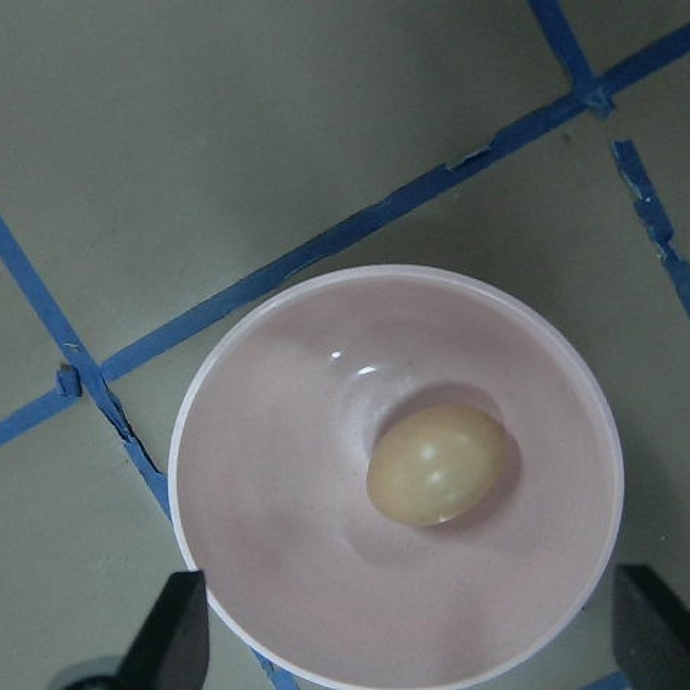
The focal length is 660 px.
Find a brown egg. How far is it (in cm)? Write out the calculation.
Pixel: (437, 463)
Endpoints: (374, 505), (497, 423)
Apparent size = sqrt((497 - 374)**2 + (505 - 423)**2) = 148 px
Physical size ~ 5.9 cm
Depth = focal length * physical size / apparent size = 660 * 5.9 / 148 = 26.3 cm
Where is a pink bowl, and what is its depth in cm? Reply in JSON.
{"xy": [357, 600], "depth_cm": 26.0}
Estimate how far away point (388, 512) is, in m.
0.268
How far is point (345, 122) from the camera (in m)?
0.266
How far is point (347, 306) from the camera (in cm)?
24.0
